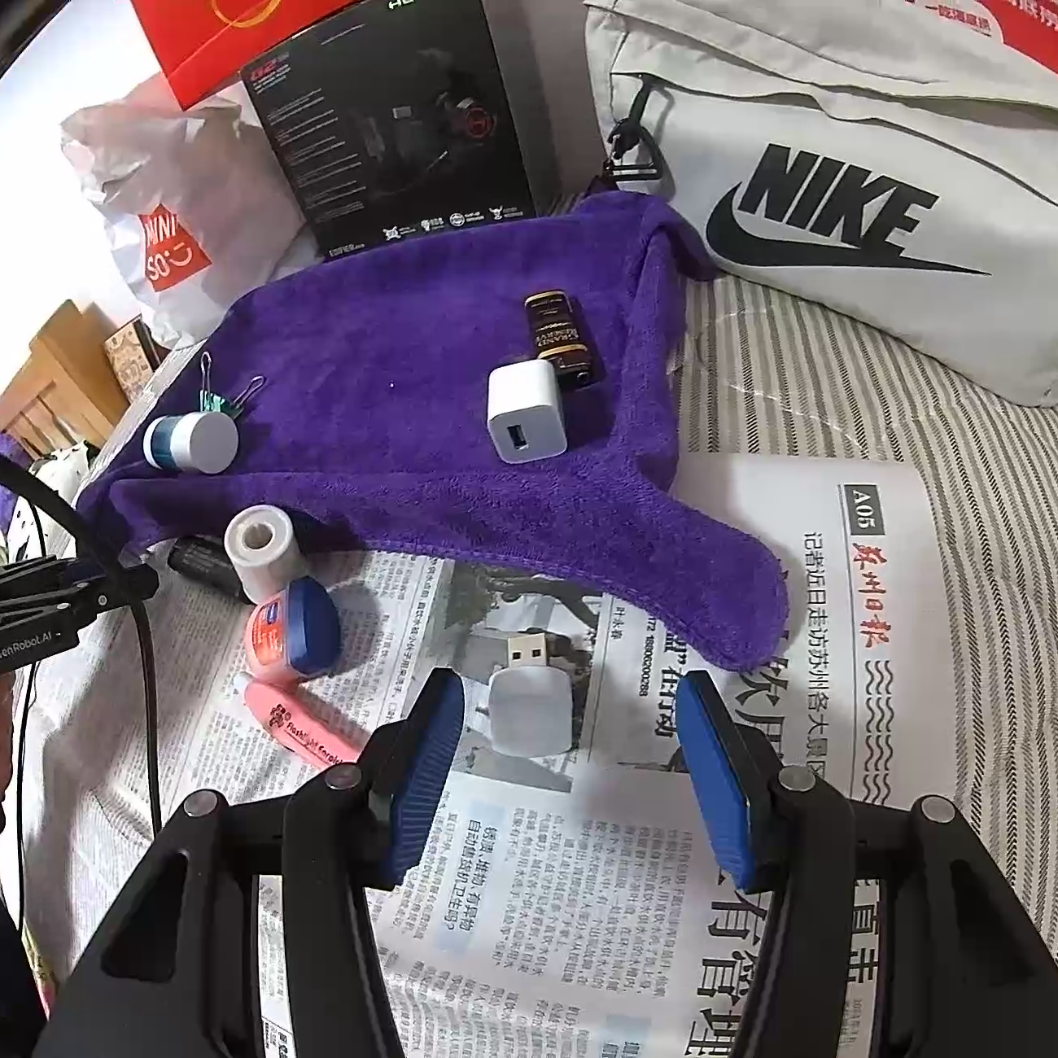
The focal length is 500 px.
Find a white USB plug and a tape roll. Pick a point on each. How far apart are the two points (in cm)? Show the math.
White USB plug: pixel (525, 417), depth ≈ 17.3 cm
Tape roll: pixel (263, 548), depth ≈ 15.7 cm
Difference in the image plane ≈ 10.6 cm
Depth difference = 17.3 − 15.7 = 1.6 cm
Straight-line distance = √(difference in the image plane² + depth difference²) = √(10.6² + 1.6²) = 10.7 cm
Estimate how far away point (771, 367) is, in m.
0.205
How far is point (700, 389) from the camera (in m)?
0.204
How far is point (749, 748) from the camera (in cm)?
8.5
